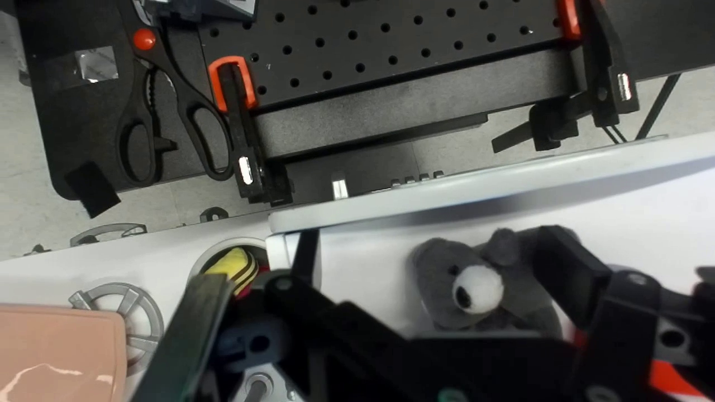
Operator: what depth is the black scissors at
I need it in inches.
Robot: around 12.2 in
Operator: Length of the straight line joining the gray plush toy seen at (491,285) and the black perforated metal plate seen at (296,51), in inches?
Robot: around 9.1 in
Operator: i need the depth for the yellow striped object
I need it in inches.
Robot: around 22.1 in
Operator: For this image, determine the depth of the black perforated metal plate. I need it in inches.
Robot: around 12.1 in
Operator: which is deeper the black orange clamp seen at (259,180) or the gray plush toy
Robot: the black orange clamp
